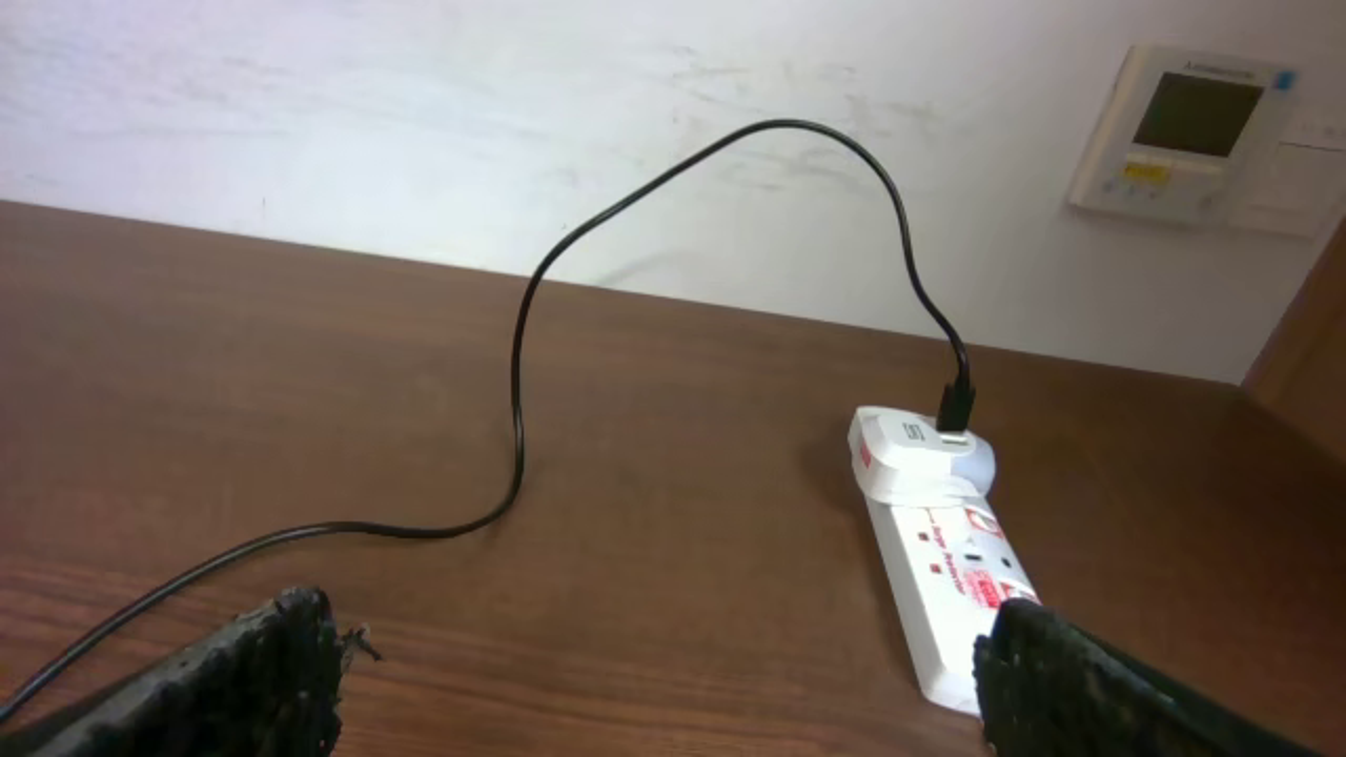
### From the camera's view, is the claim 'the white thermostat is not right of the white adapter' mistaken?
yes

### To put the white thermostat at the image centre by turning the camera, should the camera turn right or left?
right

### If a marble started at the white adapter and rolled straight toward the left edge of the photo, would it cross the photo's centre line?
yes

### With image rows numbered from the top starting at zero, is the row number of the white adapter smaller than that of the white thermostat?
no

